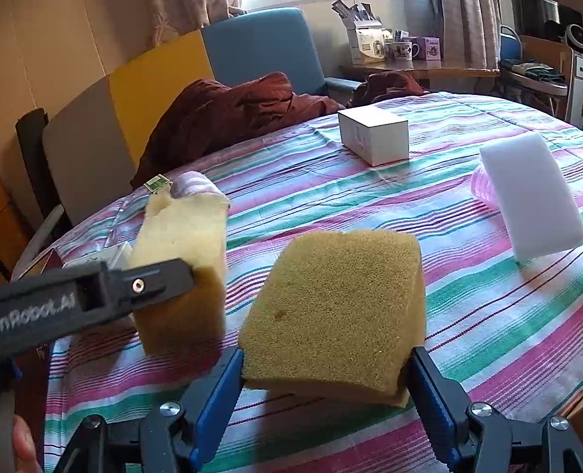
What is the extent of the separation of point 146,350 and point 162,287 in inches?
2.39

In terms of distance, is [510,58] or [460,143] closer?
[460,143]

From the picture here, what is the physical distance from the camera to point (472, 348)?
122mm

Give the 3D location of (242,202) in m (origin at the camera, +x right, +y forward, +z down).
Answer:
(-0.055, 0.319, -0.038)

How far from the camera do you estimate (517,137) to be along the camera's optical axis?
0.163 meters

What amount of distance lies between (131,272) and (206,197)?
8.9cm

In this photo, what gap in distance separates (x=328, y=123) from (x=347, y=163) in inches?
6.88

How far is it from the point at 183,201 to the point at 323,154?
0.234 meters

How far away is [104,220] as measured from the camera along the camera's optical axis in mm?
424

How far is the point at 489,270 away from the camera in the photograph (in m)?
0.157

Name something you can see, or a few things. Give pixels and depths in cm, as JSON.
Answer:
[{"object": "white foam block", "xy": [531, 195], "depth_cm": 14.7}, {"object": "darker yellow sponge", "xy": [340, 307], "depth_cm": 10.2}]

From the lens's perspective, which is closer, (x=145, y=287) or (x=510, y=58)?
(x=145, y=287)

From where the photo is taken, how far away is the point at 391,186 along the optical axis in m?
0.272

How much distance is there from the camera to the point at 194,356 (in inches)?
6.46

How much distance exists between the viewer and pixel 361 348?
0.088 metres

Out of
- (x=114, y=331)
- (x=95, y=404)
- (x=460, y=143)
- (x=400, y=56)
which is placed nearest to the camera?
(x=95, y=404)

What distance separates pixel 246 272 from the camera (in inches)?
8.60

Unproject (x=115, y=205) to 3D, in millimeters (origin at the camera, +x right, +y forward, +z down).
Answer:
(-329, 466, -67)
